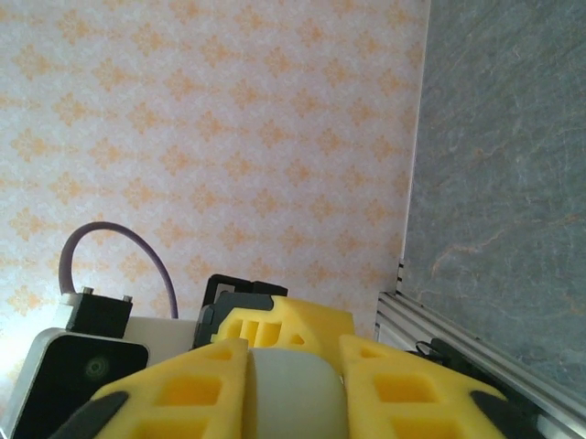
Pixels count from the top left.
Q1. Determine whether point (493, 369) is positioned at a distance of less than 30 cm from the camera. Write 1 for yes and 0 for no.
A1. 0

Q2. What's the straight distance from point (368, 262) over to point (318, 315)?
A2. Approx. 70.1 cm

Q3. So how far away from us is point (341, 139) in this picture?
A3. Approx. 76.5 cm

